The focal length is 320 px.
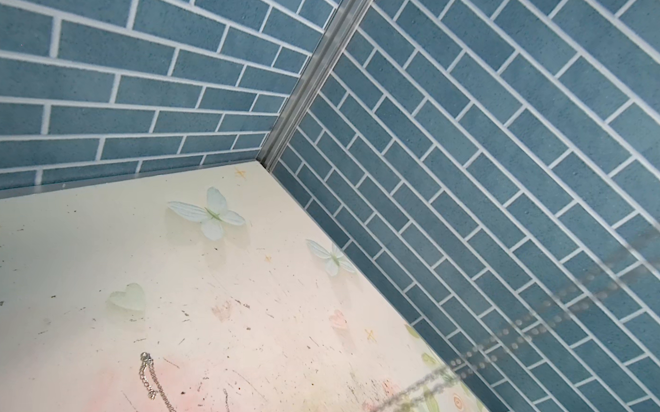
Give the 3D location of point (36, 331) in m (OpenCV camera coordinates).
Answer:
(-0.248, 0.099, 0.252)

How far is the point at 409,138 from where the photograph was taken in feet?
1.961

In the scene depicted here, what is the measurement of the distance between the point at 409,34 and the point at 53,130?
51.8 centimetres

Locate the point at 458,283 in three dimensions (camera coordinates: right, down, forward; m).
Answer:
(0.250, 0.144, 0.607)

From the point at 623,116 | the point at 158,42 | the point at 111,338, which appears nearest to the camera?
the point at 111,338

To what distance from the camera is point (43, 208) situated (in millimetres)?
329

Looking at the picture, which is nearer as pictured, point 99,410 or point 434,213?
point 99,410

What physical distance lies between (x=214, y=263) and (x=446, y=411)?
1.431 ft

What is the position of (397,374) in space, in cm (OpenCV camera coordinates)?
(11.0, 25.6, 48.6)

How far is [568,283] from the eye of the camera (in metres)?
0.531

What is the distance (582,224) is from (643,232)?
0.244ft

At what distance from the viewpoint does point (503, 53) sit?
519mm

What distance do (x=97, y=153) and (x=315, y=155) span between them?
38.6 cm

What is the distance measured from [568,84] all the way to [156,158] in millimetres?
615

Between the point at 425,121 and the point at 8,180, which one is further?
the point at 425,121

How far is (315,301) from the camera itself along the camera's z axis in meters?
0.484

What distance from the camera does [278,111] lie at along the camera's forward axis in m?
0.647

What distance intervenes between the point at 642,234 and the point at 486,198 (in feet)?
0.713

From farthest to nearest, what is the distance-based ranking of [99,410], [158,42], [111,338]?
[158,42], [111,338], [99,410]

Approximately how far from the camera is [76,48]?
1.027 feet

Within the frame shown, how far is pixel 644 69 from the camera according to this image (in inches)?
17.98

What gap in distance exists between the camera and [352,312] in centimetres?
52.3

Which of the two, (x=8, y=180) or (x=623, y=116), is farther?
(x=623, y=116)
